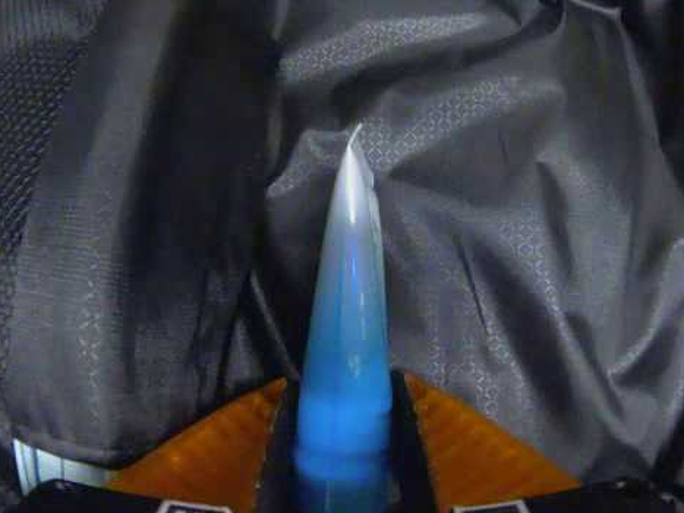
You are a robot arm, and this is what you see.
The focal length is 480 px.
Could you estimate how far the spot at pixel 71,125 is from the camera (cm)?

Around 10.1 centimeters.

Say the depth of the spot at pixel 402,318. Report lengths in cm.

Looks like 16.3 centimeters.

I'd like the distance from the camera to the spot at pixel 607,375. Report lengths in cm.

Depth: 16.3 centimeters.

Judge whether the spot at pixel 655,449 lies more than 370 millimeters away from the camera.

No

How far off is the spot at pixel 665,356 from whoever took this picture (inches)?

Close to 6.4 inches.

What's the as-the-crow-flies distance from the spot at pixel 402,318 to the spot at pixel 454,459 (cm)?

I get 7.0 centimeters.

